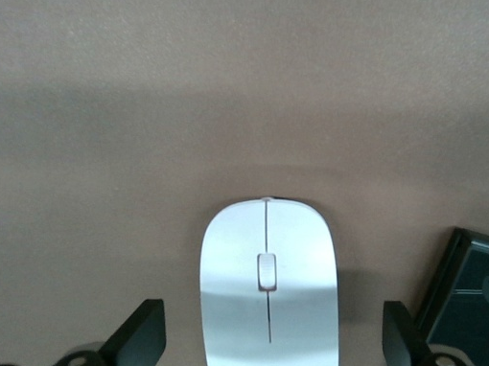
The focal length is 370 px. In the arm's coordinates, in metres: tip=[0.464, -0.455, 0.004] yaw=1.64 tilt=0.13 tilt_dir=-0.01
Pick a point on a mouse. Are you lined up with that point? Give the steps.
Mouse: pixel (269, 304)
Going straight down, the gripper lands at: (274, 322)
Error right in the picture ≈ -0.001 m
Error up in the picture ≈ 0.015 m
Picture right, in the arm's axes = (cos(yaw), sin(yaw)) = (cos(1.64), sin(1.64)) = (-0.069, 0.998)
Picture up, in the arm's axes = (-sin(yaw), cos(yaw)) = (-0.998, -0.069)
Move = error right · picture right + error up · picture up = -0.001 · (-0.069, 0.998) + 0.015 · (-0.998, -0.069) = (-0.015, -0.002) m
New position = tip + move = (0.464, -0.455) + (-0.015, -0.002) = (0.449, -0.457) m
Length of the move = √((-0.015)² + (-0.002)²) = 0.015 m
Lined up (within 0.02 m)? 0.015 < 0.02, so yes
